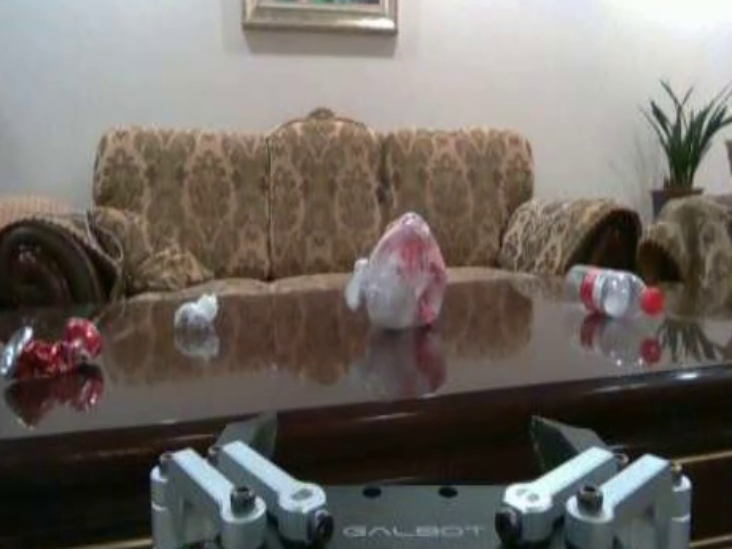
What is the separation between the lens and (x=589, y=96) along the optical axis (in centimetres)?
292.3

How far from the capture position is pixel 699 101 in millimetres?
3055

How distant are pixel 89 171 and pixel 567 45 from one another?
8.391 ft

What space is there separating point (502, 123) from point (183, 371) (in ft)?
8.083

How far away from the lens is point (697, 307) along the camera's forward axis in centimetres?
100.2

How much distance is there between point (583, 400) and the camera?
0.632 metres

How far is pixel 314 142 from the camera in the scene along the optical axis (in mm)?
2394

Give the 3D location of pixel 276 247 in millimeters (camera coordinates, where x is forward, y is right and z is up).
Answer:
(2304, -396, 93)

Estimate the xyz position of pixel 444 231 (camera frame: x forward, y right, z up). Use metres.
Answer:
(2.381, 0.365, 0.152)

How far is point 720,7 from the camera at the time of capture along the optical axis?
304.4cm

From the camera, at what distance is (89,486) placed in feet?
1.766

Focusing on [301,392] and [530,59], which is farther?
[530,59]

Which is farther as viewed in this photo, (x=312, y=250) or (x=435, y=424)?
(x=312, y=250)

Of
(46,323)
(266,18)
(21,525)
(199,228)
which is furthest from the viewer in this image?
(266,18)

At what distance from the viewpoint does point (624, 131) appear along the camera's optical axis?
2.975 m

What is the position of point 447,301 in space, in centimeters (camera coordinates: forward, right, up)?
(108.6, 17.3, -4.1)

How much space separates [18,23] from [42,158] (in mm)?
472

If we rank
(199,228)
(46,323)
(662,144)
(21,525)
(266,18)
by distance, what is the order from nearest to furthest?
(21,525)
(46,323)
(199,228)
(266,18)
(662,144)

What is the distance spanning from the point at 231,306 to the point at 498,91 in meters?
2.169

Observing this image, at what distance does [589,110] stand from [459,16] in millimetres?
865

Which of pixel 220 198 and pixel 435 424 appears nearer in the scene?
pixel 435 424

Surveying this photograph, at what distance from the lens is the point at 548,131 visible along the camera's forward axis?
9.479ft

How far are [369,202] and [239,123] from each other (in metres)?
0.750
